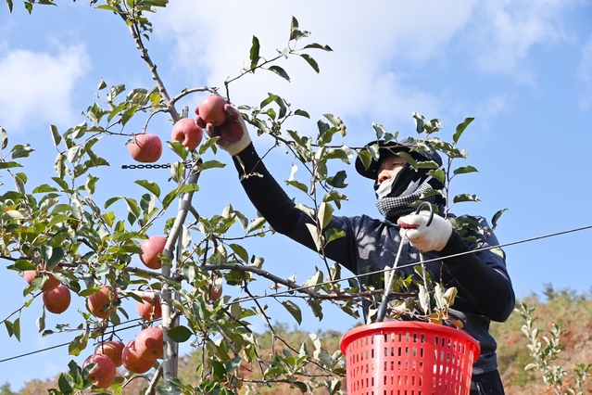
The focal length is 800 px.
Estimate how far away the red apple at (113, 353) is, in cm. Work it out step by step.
Opposite edges: (94, 352), (122, 352)
Real size: about 8.4 cm
Size in the image = 122 - 94 = 28 px
Distance from the camera = focal length * real size / size in the image = 800 * 8.4 / 28 = 240.0 cm
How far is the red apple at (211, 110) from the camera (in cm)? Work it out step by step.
Opposite edges: (213, 94), (214, 126)
Real size: about 10.1 cm
Size in the image = sqrt((214 - 213)^2 + (126 - 94)^2) = 32 px
Distance from the camera = focal length * real size / size in the image = 800 * 10.1 / 32 = 252.5 cm
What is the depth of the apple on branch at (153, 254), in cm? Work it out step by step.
Opposite edges: (154, 235), (154, 269)
Real size: about 10.3 cm
Size in the image = 269 - 235 = 34 px
Distance from the camera = focal length * real size / size in the image = 800 * 10.3 / 34 = 242.4 cm
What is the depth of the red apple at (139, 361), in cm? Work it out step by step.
Opposite edges: (124, 346), (148, 370)
Real size: about 10.2 cm
Size in the image = sqrt((148 - 124)^2 + (370 - 346)^2) = 34 px
Distance from the camera = focal length * real size / size in the image = 800 * 10.2 / 34 = 240.0 cm
